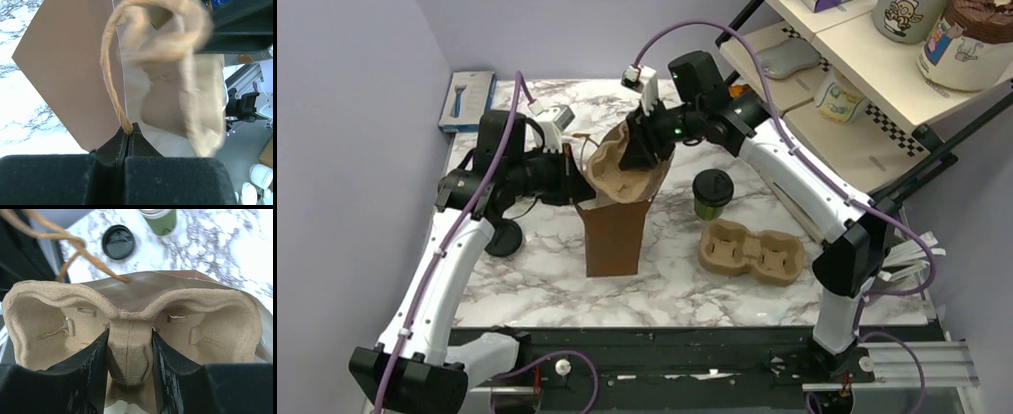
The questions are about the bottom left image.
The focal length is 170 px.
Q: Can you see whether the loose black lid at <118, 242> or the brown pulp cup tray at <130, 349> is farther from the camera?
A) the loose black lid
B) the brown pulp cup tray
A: A) the loose black lid
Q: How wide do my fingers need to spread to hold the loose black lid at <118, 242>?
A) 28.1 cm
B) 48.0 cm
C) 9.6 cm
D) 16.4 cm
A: C) 9.6 cm
